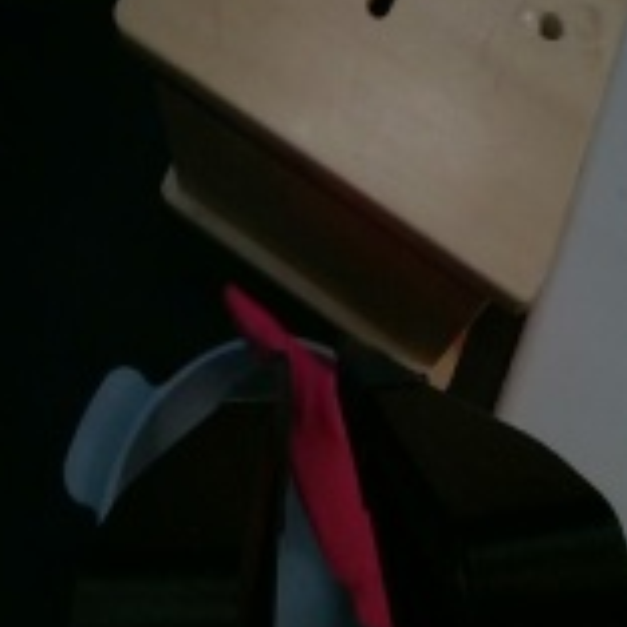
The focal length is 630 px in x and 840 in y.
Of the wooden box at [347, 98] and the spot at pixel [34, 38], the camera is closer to the wooden box at [347, 98].
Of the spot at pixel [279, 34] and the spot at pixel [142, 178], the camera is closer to the spot at pixel [279, 34].
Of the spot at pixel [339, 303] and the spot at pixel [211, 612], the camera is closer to the spot at pixel [211, 612].
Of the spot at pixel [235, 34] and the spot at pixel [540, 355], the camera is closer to the spot at pixel [235, 34].
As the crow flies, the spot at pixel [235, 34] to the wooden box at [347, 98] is 4.4 centimetres.
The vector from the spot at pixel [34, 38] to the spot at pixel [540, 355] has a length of 30.7 centimetres.
